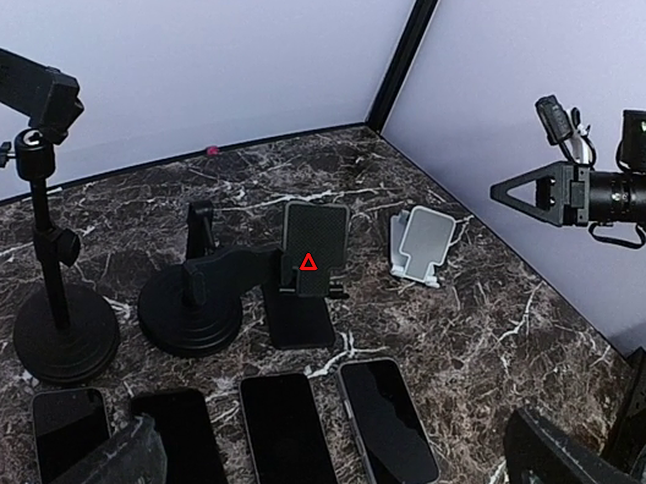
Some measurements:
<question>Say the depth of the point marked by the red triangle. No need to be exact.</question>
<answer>412mm</answer>
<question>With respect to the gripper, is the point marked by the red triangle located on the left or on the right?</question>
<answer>Left</answer>
